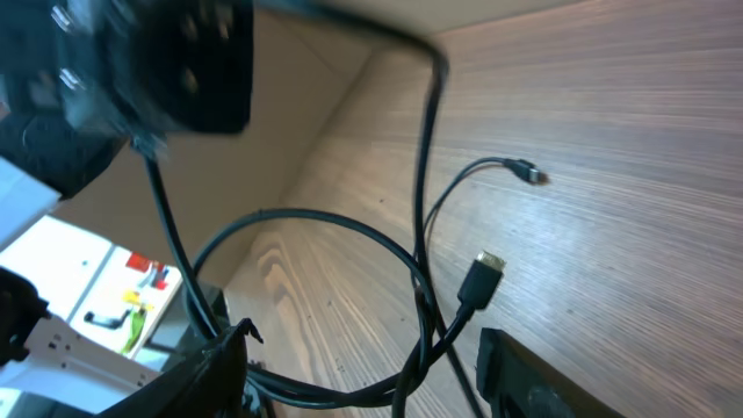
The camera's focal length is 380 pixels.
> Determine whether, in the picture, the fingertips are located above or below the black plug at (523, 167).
below
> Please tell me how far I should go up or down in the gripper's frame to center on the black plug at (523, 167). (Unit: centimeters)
6.7 down
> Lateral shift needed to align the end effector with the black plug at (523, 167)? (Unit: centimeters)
17.8 to the right
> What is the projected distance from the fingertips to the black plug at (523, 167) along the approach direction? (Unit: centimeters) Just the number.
34.6
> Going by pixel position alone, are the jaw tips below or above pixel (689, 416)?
above
